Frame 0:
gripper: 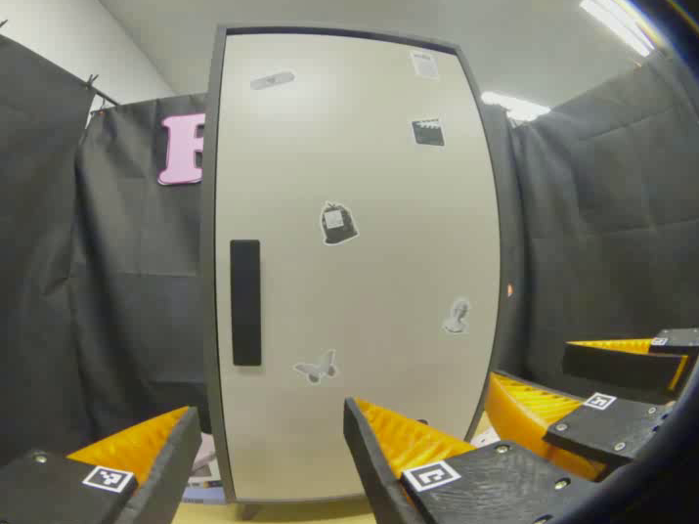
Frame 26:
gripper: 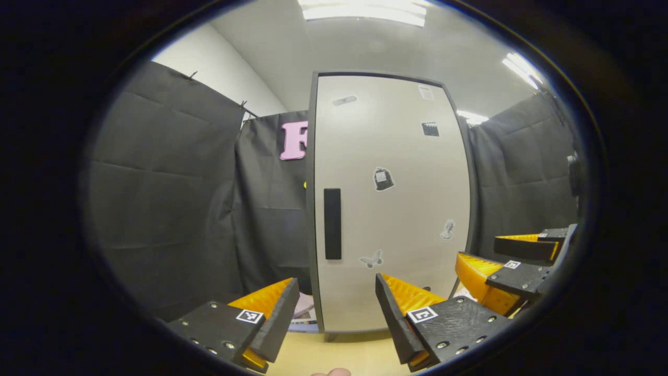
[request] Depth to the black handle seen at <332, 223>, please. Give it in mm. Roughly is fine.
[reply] 314 mm.
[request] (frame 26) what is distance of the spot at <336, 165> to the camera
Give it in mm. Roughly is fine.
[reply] 324 mm.
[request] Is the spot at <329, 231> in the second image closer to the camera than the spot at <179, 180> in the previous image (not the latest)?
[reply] Yep.
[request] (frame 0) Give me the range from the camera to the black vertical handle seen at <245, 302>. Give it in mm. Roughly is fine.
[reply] 316 mm.
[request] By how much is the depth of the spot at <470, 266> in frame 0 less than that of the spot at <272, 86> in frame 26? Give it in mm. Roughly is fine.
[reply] 1715 mm.
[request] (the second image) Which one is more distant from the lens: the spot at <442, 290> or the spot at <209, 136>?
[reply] The spot at <209, 136>.
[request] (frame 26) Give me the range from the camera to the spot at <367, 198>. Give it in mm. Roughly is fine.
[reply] 313 mm.
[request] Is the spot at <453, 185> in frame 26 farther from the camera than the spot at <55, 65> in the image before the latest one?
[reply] Nope.
